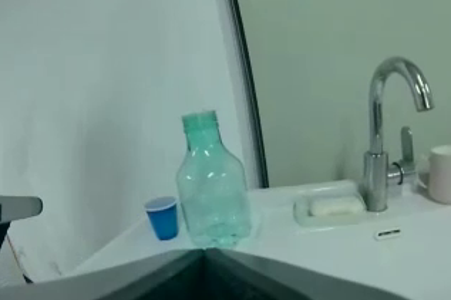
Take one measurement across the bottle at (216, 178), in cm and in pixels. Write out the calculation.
Physical size ≈ 12.0 cm
Opposite edges: (178, 184), (245, 175)
Apparent size = √((245 - 178)² + (184 - 175)²) = 68 px
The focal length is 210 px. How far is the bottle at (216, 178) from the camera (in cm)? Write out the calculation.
Depth = focal length · physical size / apparent size = 210 · 12.0 / 68 = 37.1 cm
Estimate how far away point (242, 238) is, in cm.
37.6
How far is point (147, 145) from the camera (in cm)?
57.5
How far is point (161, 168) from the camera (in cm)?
56.6
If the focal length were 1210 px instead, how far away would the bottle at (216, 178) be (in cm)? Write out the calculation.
Depth = focal length · physical size / apparent size = 1210 · 12.0 / 68 = 213.5 cm
